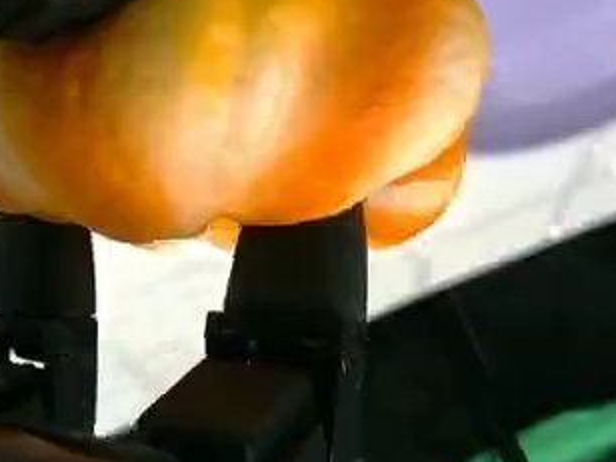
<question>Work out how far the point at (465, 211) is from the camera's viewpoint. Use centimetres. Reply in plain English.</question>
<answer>The point at (465, 211) lies at roughly 40.0 centimetres from the camera.</answer>
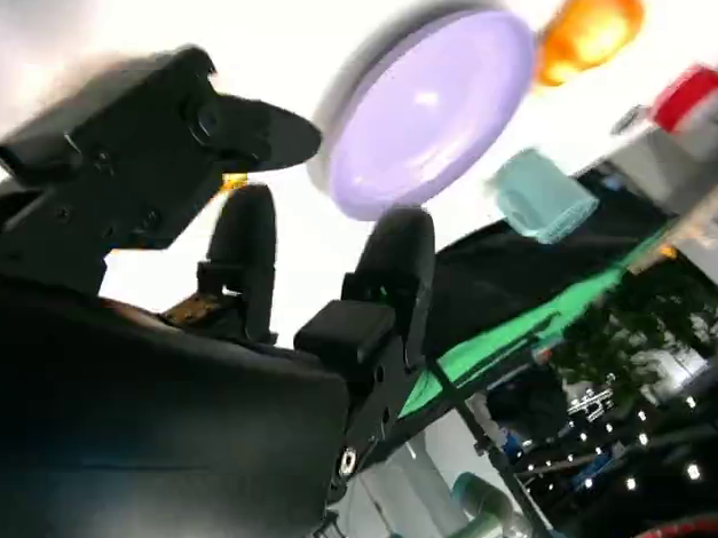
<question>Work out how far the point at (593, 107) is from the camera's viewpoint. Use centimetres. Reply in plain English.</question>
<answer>The point at (593, 107) lies at roughly 54.3 centimetres from the camera.</answer>
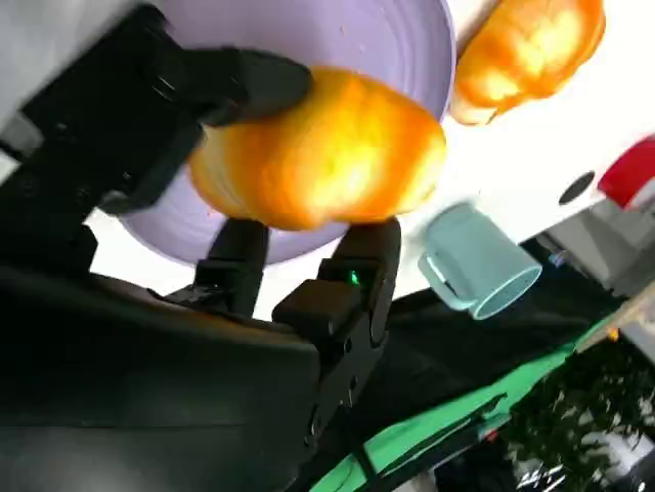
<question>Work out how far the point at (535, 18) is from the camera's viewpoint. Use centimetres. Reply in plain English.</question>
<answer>The point at (535, 18) lies at roughly 22.2 centimetres from the camera.</answer>
